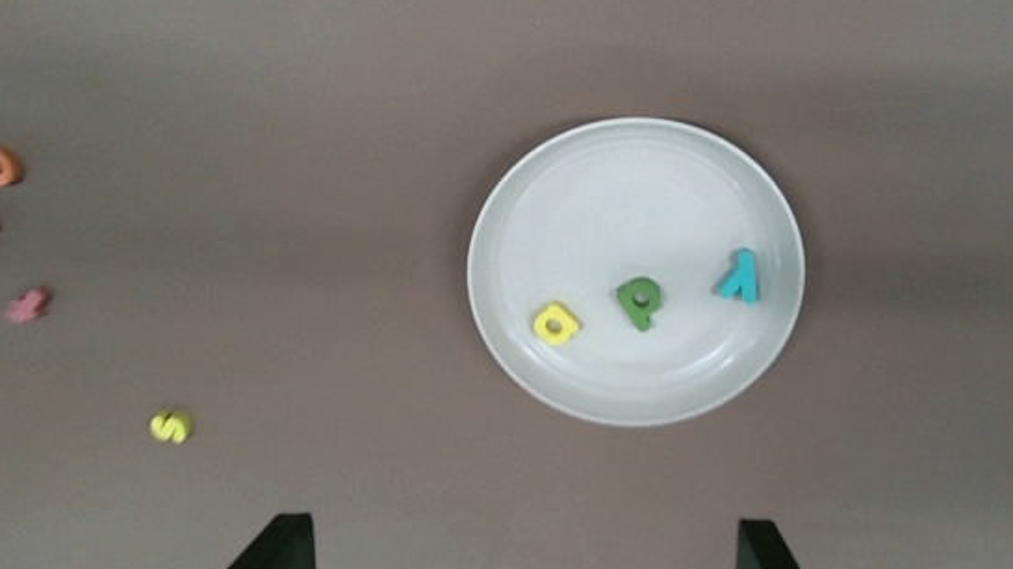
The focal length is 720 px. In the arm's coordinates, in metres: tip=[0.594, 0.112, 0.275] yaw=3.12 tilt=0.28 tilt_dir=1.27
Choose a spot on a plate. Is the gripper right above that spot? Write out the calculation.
Plate: at (622, 201)
Spot straight below the gripper: (593, 196)
Error right in the picture ≈ 0.018 m
Error up in the picture ≈ -0.003 m
Picture right, in the arm's axes = (cos(yaw), sin(yaw)) = (cos(3.12), sin(3.12)) = (-1.000, 0.022)
Picture up, in the arm's axes = (-sin(yaw), cos(yaw)) = (-0.022, -1.000)
Move = error right × picture right + error up × picture up = 0.018 × (-1.000, 0.022) + (-0.003) × (-0.022, -1.000) = (-0.018, 0.003) m
Target = tip + move = (0.594, 0.112) + (-0.018, 0.003) = (0.576, 0.115) m
Length of the move = √((-0.018)² + 0.003²) = 0.018 m
Lined up (within 0.02 m)? 0.018 < 0.02, so yes
